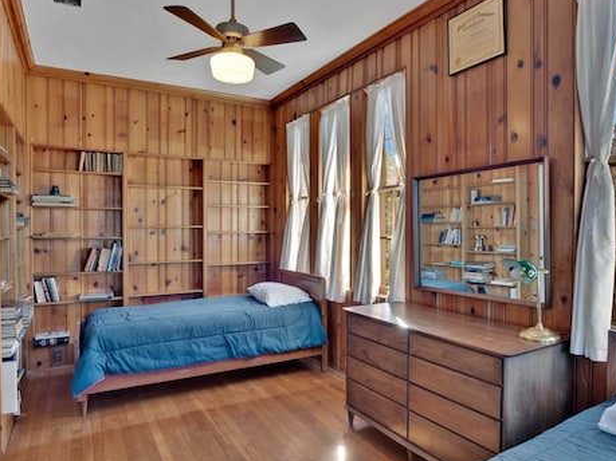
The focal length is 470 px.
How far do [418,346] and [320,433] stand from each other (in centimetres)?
104

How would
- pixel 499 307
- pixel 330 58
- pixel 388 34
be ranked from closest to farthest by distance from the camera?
pixel 499 307
pixel 388 34
pixel 330 58

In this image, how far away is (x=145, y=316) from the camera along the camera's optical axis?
4033 mm

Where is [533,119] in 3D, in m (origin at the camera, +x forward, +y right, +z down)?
(2.42, 1.21, -0.59)

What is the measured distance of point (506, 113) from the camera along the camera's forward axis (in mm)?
2581

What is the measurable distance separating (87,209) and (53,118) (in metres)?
0.91

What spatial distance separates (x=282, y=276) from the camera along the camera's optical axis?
5.28m

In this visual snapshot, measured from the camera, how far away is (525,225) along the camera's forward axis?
242cm

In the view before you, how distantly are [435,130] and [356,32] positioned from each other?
1076 millimetres

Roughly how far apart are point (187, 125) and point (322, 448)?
12.3ft

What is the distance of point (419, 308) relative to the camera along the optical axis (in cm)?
304

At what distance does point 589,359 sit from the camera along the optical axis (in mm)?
2097

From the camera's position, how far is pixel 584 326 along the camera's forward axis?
2039 millimetres

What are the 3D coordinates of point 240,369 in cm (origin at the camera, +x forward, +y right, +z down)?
(435, -60, 127)

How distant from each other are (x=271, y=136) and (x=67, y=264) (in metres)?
2.56

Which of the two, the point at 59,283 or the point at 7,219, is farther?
the point at 59,283

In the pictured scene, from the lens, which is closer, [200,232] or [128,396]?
[128,396]

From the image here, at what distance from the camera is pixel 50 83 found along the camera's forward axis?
4.73 m

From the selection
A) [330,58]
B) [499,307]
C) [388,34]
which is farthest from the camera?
[330,58]

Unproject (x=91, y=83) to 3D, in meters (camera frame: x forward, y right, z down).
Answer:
(4.87, -2.11, -1.45)

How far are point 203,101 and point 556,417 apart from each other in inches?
182

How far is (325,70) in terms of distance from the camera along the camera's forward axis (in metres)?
4.36

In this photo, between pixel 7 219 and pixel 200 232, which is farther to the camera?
pixel 200 232
